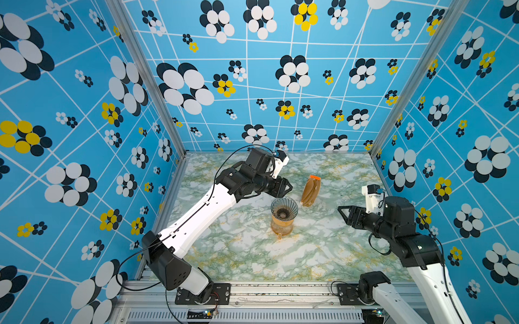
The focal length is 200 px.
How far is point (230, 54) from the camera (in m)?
0.845
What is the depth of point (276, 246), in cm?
87.0
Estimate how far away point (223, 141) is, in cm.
121.0
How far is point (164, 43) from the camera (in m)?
0.810
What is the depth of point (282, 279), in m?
0.789
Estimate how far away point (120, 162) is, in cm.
75.3
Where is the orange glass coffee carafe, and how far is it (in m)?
(284, 230), 0.916 m
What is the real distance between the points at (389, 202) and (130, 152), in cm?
94.3
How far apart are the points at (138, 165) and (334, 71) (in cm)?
96.6
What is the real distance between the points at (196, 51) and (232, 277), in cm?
94.2
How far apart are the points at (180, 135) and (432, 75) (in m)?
1.252
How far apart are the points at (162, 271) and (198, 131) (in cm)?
88.9
